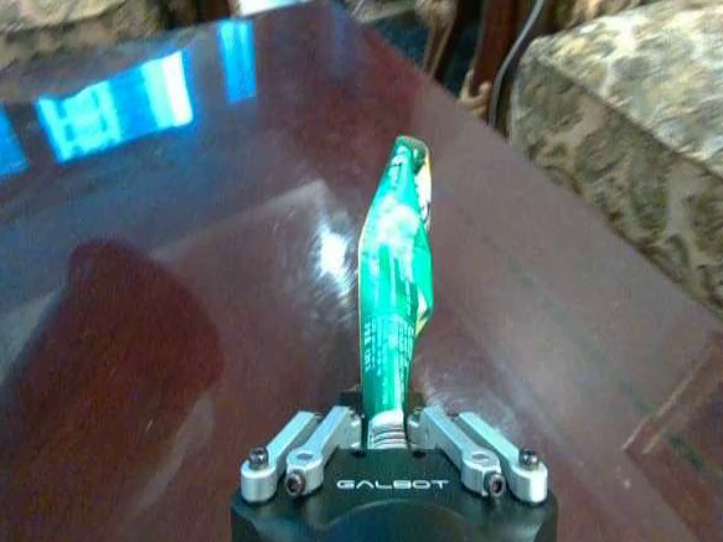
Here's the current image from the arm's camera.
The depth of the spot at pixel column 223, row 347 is 10.5 inches.
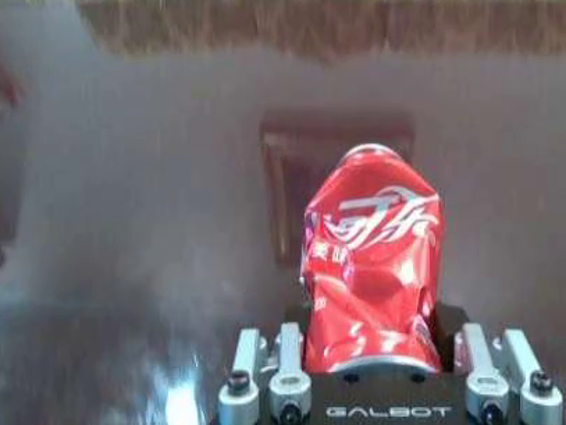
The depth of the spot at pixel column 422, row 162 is 14.4 inches.
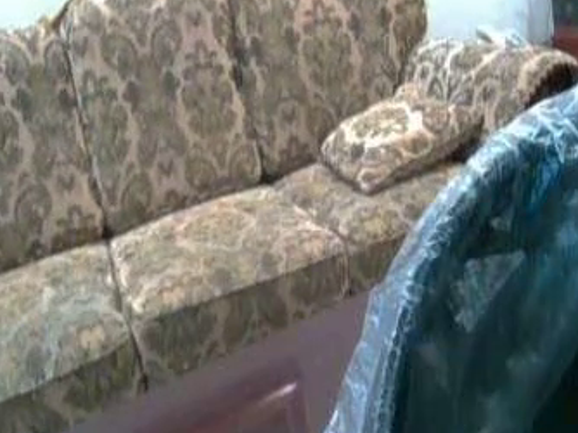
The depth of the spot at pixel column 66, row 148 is 71.7 inches.
